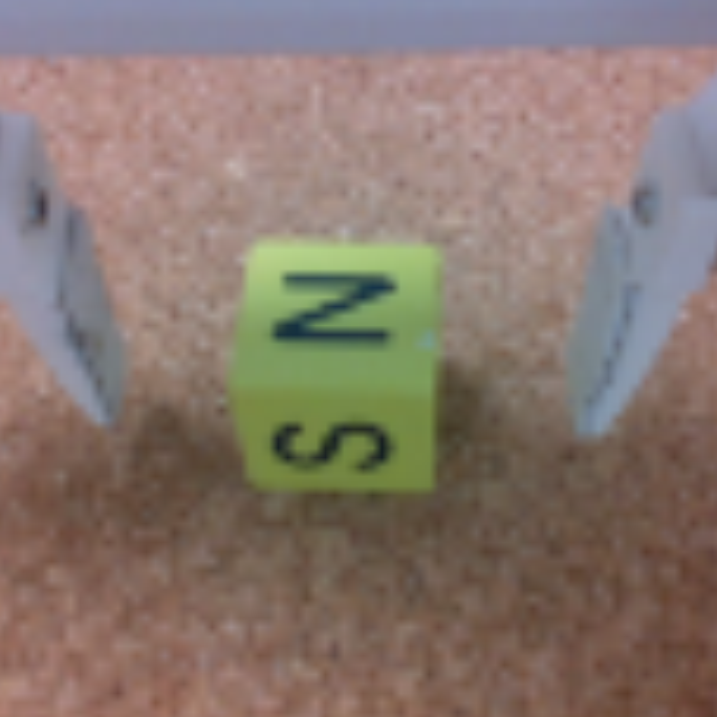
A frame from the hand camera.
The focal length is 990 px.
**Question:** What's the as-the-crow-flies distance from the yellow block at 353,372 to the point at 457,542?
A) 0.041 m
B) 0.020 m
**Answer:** A

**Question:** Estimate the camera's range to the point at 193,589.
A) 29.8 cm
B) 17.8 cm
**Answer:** B

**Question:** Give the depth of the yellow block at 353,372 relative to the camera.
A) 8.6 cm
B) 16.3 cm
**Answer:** B

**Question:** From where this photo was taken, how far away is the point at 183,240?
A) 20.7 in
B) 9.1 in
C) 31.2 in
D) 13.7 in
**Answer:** B

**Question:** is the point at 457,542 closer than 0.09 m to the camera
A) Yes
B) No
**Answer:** B

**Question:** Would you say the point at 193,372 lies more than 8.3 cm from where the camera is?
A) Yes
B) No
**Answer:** A

